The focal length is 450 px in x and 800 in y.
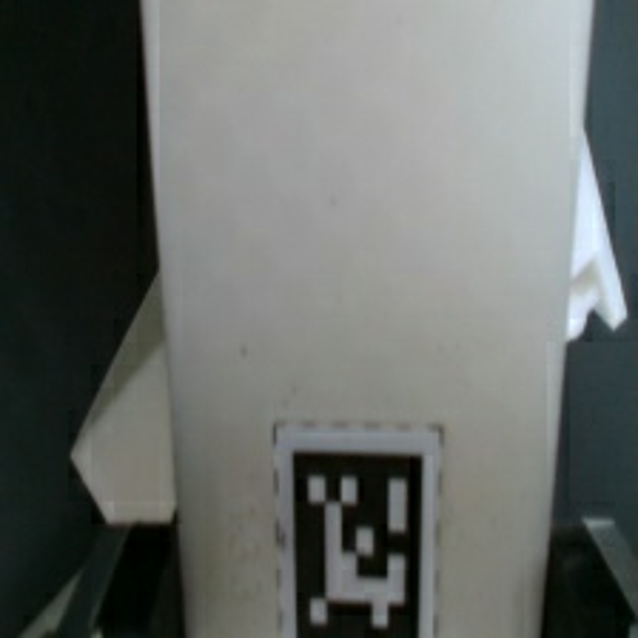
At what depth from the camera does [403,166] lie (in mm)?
67

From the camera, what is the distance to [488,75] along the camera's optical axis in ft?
0.214

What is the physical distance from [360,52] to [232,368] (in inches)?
1.33

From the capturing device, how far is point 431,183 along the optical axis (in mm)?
67

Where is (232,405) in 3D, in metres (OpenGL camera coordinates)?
(-0.015, -0.008, -0.073)

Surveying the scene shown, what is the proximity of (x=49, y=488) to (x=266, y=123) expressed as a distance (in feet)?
0.826

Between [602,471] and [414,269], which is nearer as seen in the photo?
[414,269]

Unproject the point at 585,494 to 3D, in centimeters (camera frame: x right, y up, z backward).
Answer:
(15.8, -6.1, -27.2)

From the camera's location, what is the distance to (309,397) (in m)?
0.072

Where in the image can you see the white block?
(343, 257)

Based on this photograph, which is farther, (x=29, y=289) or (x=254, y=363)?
(x=29, y=289)

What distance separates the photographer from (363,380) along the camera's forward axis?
0.071m

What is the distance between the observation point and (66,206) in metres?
0.228

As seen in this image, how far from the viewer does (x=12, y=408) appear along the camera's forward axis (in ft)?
0.811

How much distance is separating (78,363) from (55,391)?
0.054 ft

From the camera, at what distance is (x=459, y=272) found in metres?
0.069

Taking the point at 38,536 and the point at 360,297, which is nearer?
the point at 360,297

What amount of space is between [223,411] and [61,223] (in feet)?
0.650
